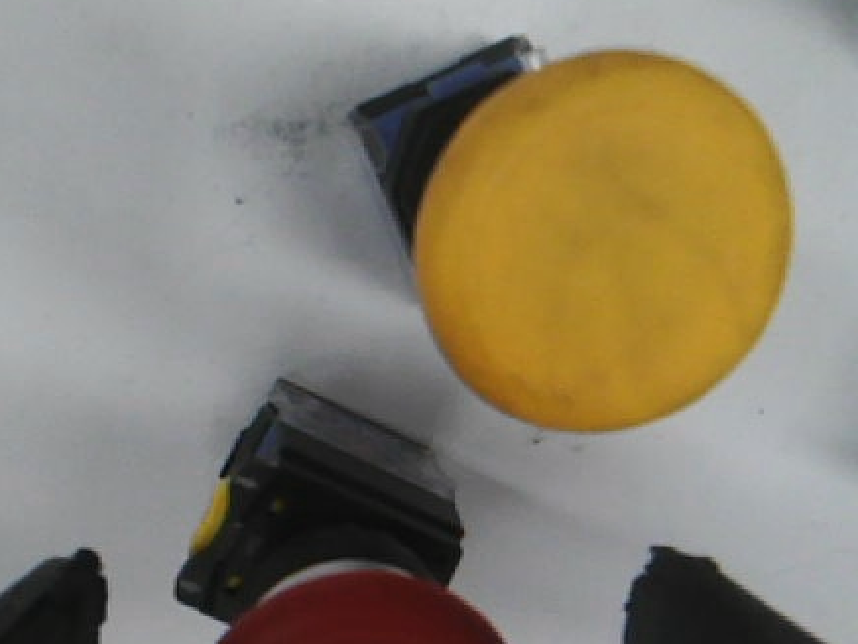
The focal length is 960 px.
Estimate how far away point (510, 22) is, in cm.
16.0
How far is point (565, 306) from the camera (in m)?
0.096
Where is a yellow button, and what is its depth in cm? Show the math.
Location: (603, 235)
Edges: (424, 301), (786, 180)
Size in the image = sqrt((786 - 424)^2 + (301 - 180)^2) = 382 px
Actual size: about 3.7 cm
Depth = focal length * actual size / size in the image = 960 * 3.7 / 382 = 9.3 cm
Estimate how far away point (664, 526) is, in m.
0.191
